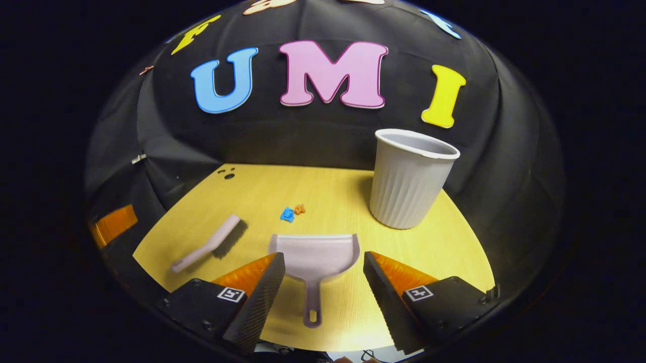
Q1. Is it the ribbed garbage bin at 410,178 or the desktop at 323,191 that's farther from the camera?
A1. desktop

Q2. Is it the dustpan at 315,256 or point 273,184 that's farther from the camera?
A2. point 273,184

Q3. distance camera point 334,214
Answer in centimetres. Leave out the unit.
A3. 46.6

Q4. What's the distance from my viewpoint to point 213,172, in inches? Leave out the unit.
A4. 27.5

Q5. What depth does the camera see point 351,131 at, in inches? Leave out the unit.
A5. 23.1

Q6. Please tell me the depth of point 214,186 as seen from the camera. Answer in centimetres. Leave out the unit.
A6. 59.2

